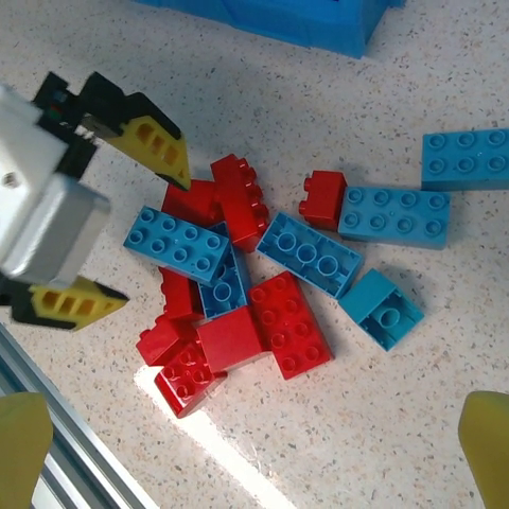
Estimate how much forward motion is left before the fingertips draw even with the loose blue bricks at <395, 212>. Roughly is fine. Don't use digits.
Seven inches.
Give the lateral move that would center the gripper on the loose blue bricks at <395, 212>. Roughly is fine. Don't use digits.
Right three inches.
